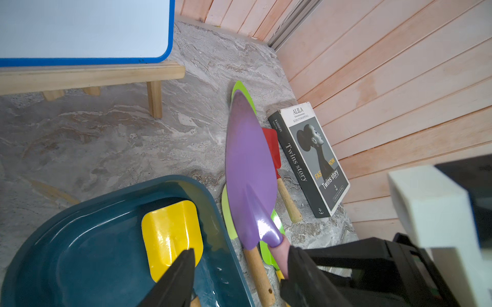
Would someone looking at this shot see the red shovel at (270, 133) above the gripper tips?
yes
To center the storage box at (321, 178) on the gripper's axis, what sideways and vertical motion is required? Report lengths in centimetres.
20.5 right, 15.6 down
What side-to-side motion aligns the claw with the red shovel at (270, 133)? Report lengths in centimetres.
6.9 right
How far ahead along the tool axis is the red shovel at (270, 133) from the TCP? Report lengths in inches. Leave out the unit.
12.9
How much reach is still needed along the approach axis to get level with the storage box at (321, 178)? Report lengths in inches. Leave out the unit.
12.1
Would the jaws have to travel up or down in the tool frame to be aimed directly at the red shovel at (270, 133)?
down
